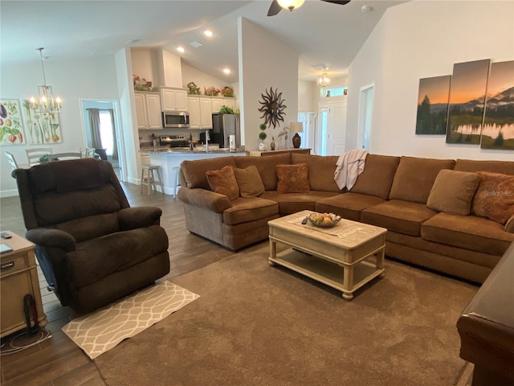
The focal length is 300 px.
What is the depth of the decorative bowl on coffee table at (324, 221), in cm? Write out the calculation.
Opposite edges: (307, 218), (341, 219)
Actual size ≈ 30.3 cm
Apparent size = √((341 − 307)² + (219 − 218)²) = 34 px
Distance from the camera = focal length × actual size ÷ apparent size = 300 × 30.3 ÷ 34 = 267.4 cm
